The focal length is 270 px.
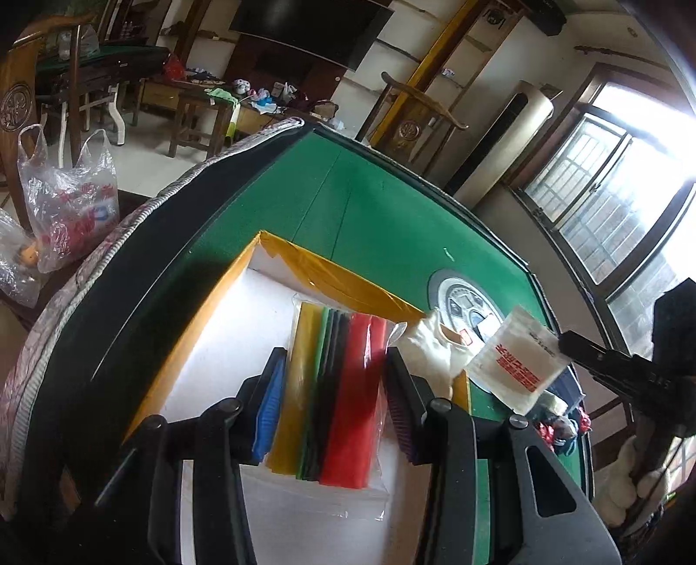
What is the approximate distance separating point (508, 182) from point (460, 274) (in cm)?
201.0

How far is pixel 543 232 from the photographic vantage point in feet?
4.367

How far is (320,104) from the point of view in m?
1.833

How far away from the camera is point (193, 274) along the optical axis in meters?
0.196

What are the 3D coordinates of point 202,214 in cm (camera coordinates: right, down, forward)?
(-12.9, -7.1, 23.5)

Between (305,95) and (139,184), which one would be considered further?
(305,95)

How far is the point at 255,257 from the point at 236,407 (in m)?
0.164

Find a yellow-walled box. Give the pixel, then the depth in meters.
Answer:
(348, 287), 0.232 meters

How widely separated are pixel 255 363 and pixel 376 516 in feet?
0.473

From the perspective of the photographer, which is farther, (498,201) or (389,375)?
(498,201)

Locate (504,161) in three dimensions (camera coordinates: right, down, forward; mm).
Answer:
(1329, -974, 1625)

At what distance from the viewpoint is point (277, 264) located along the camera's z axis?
0.222 metres

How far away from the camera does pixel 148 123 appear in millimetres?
1477

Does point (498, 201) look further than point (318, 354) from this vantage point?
Yes

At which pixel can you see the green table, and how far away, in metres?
(370, 209), 0.412 metres

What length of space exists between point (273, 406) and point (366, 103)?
2.438 metres

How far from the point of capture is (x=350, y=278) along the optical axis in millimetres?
228

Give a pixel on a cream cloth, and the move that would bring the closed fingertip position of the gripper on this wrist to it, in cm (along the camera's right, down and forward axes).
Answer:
(431, 352), offset (7.9, 1.9, 7.3)

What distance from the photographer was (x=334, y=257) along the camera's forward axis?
0.295 m

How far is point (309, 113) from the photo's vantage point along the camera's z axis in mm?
1801
